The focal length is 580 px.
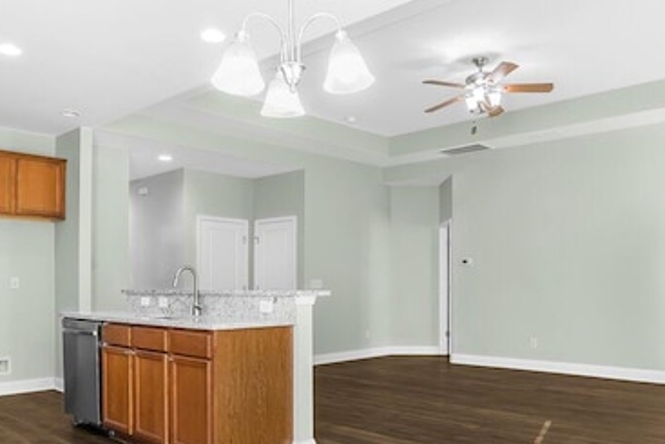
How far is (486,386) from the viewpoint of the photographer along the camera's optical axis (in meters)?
6.08

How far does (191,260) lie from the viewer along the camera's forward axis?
8396 mm

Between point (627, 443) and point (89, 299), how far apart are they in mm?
4983

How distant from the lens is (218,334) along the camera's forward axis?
3238mm

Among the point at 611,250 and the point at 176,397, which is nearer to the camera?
the point at 176,397

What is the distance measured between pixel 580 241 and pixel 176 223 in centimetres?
546

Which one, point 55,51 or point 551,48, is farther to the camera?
point 551,48

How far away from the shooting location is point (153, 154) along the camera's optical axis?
7.33 meters

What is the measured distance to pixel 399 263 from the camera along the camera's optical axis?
29.9ft

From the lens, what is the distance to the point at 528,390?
584 cm

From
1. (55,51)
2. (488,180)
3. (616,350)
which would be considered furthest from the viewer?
(488,180)

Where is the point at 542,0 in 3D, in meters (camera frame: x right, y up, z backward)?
(1.50, 1.55, -4.33)

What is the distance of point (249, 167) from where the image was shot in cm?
812

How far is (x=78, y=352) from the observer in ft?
14.6

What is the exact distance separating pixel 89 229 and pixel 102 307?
88 cm

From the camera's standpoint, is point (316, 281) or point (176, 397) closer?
point (176, 397)

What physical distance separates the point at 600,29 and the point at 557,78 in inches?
45.1

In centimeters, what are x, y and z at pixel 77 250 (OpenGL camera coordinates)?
(-256, -31, -584)

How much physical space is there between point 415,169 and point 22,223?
5.18 m

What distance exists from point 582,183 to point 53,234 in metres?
6.09

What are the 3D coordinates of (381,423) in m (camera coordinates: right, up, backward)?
(0.39, -1.63, -4.52)

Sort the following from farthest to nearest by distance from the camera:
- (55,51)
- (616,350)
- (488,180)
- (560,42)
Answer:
1. (488,180)
2. (616,350)
3. (560,42)
4. (55,51)

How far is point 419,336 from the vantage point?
29.4 feet
